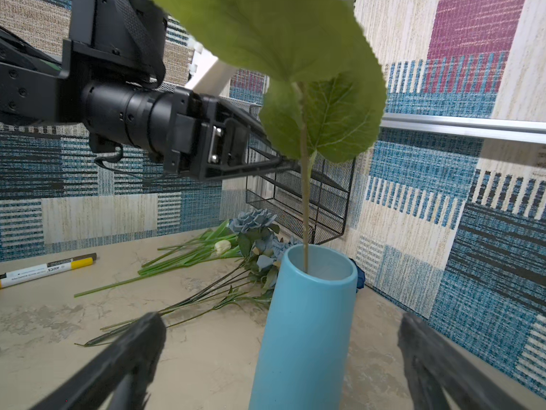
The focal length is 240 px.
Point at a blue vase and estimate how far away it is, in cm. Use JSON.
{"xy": [299, 371], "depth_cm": 21.2}
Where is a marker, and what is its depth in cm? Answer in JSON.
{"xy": [52, 268], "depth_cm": 48.8}
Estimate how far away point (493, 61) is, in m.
0.43
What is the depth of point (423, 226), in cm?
54.3
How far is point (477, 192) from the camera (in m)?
0.47
